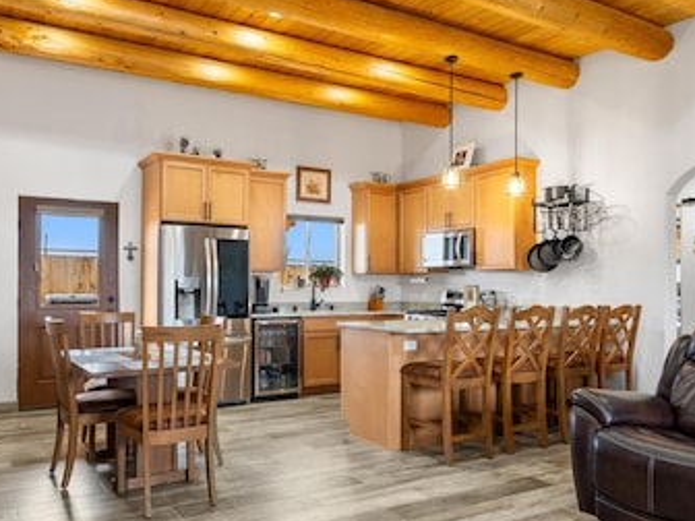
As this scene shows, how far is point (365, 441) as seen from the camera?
15.7 feet

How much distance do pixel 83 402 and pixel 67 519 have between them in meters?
0.82

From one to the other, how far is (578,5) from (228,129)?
12.4ft

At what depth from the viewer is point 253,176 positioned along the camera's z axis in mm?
6740

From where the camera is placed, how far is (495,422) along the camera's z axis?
5.22m

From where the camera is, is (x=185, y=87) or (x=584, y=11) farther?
(x=185, y=87)

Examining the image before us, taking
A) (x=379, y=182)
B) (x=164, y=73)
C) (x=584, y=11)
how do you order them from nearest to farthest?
(x=584, y=11)
(x=164, y=73)
(x=379, y=182)

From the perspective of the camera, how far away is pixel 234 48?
564 centimetres

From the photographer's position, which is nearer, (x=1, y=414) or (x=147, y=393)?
(x=147, y=393)

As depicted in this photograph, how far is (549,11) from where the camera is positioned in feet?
15.6

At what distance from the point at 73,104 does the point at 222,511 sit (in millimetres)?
4539

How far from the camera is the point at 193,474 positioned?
3856mm

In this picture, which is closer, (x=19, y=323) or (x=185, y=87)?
(x=19, y=323)

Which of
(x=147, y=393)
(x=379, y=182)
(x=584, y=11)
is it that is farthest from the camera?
(x=379, y=182)

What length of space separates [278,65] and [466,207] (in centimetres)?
255

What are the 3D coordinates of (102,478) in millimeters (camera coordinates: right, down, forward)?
(-1574, 1398, 3813)

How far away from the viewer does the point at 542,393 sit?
192 inches

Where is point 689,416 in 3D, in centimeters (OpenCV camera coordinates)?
(179, 83, 332)

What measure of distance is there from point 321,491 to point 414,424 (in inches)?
48.3

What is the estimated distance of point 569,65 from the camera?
6.28 m

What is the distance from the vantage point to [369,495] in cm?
360

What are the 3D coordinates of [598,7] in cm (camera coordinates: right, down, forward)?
(197, -200, 507)

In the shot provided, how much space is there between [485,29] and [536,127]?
54.7 inches
